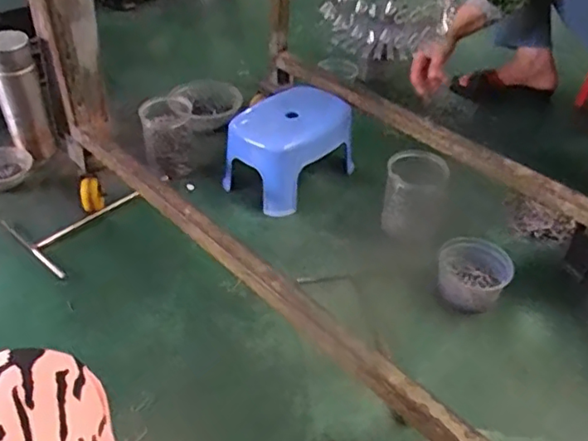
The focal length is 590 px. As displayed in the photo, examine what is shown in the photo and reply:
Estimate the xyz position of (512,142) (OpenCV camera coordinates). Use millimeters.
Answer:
(566, -201, 1534)

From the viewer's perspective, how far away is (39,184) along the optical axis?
1.161 meters

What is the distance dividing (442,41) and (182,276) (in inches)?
30.27

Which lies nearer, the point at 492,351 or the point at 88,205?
the point at 492,351

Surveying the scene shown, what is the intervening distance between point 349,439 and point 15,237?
2.346ft

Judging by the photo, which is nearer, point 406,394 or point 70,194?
point 406,394

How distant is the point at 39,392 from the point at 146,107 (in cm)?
84.9

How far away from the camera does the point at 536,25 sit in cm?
146.1

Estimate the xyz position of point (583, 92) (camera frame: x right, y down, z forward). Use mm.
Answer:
(724, -321, 1479)

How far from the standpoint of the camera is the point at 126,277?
101.0 cm

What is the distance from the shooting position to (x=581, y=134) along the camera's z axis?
1570 mm

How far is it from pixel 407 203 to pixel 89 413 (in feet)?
2.298

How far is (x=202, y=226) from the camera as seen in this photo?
2.750ft

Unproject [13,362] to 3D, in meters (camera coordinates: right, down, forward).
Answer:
(-0.206, 0.104, 0.433)

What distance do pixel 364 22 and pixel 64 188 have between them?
0.659 m

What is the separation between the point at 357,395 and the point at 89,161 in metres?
0.631

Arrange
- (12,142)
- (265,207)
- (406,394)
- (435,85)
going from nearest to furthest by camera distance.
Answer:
(406,394)
(265,207)
(12,142)
(435,85)

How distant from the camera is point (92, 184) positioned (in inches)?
42.79

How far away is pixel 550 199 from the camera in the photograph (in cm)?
94.8

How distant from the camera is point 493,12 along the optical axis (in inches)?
52.25

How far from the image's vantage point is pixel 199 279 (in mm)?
1008

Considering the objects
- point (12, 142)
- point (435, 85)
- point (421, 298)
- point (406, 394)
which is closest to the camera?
point (406, 394)

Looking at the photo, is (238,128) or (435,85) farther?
(435,85)
